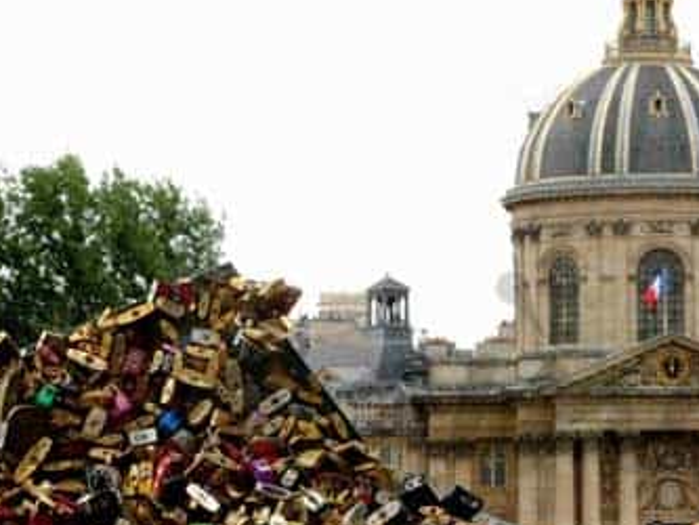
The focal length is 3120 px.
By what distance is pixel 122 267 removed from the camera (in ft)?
178

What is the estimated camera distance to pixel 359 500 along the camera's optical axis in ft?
39.1

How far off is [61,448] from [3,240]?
1620 inches

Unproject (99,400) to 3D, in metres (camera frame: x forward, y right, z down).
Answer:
(12.43, -0.99, 0.54)

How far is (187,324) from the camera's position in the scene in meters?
12.8

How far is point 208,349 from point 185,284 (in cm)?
32

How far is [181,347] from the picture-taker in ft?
41.6

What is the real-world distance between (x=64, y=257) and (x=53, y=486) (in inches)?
1627

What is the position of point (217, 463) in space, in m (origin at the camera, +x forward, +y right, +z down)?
(12.06, -0.51, 0.77)

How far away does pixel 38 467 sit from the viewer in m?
12.2

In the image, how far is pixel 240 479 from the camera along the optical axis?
1202cm

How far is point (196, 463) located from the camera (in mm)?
12076

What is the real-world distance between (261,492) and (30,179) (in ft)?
139

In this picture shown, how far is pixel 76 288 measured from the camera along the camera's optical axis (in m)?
53.1

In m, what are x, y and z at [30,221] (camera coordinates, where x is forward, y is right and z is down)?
(53.71, -5.44, -0.70)

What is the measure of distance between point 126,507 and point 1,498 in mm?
506

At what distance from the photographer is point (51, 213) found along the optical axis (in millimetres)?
53627

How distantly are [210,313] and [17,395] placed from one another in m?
0.87
